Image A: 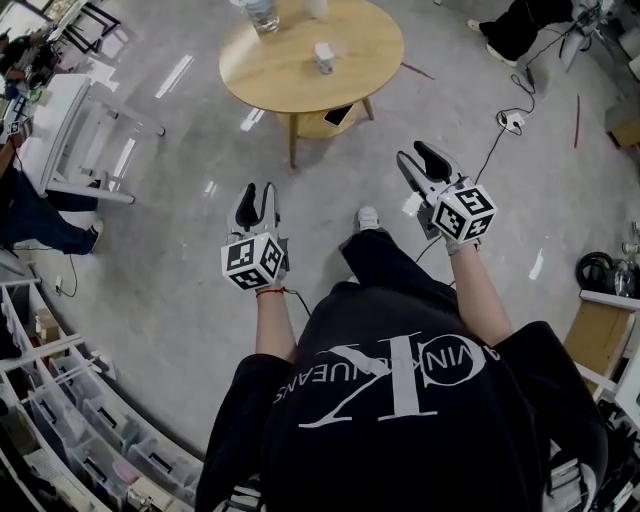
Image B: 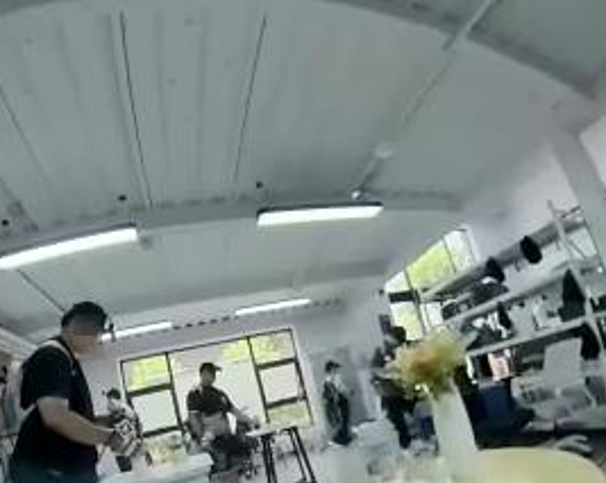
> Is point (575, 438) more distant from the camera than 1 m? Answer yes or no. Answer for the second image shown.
yes
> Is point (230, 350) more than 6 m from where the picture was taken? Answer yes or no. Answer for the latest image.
no
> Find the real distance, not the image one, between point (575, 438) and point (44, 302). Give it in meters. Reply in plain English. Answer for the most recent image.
distance from point (575, 438) to point (44, 302) is roughly 5.8 m
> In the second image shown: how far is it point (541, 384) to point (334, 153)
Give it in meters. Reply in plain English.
Measured in 3D, the distance from point (541, 384) to point (334, 153) is 2.6 m.
